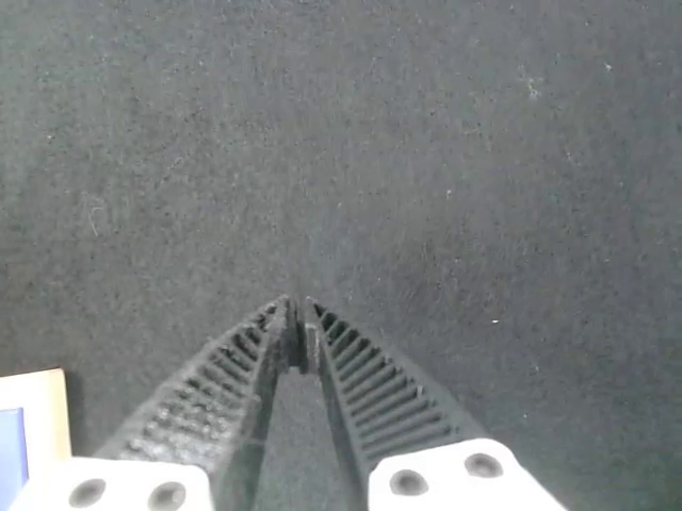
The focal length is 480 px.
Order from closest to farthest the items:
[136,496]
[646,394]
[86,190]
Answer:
1. [136,496]
2. [646,394]
3. [86,190]

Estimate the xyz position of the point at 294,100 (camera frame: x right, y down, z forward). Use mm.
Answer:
(-15, -54, 177)

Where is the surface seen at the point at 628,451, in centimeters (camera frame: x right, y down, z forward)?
(9.3, 6.5, 15.4)

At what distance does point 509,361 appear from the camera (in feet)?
0.525

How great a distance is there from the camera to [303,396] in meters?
0.163

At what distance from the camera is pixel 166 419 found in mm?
87

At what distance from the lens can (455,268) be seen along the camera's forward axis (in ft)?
0.542

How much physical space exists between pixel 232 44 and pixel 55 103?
0.071 metres

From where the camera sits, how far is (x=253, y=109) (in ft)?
0.582

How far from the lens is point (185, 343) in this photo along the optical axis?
0.549 ft

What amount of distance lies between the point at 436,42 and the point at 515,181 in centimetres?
5.8

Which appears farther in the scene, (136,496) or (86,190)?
(86,190)

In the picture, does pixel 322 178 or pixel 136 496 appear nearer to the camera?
pixel 136 496

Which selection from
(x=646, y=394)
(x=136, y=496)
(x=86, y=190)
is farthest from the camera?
(x=86, y=190)

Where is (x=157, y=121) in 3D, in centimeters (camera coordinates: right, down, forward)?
(-6.5, -4.6, 17.9)

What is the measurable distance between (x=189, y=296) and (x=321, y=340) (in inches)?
2.89

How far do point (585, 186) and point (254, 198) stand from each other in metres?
0.114

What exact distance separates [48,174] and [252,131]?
7.7 centimetres

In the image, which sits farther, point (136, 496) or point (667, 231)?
point (667, 231)

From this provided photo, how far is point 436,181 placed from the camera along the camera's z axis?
169 millimetres

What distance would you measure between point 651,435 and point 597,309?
0.043 m

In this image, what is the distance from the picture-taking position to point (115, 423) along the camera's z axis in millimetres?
166

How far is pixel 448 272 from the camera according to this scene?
6.50 inches
